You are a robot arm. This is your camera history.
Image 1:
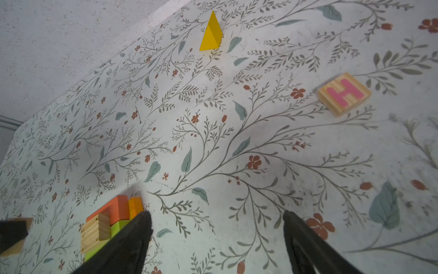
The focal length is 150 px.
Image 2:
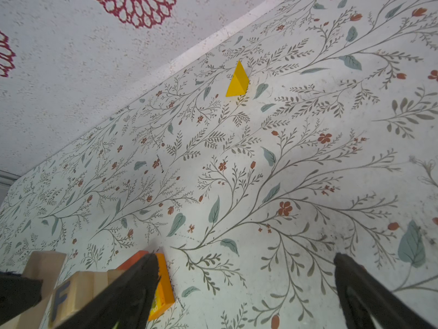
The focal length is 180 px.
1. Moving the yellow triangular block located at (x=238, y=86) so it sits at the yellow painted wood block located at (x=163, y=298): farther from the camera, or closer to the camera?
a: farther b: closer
b: closer
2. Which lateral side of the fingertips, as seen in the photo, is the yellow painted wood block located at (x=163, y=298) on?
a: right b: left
b: left
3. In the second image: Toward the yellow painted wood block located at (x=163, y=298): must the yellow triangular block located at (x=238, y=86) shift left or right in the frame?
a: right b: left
b: left
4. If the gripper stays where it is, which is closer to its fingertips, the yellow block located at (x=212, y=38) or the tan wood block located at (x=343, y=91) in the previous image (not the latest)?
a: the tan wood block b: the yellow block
a: the tan wood block
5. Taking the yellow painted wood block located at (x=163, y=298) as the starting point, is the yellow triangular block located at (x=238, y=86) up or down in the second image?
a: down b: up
b: up
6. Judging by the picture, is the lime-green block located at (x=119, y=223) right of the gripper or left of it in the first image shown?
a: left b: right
a: left
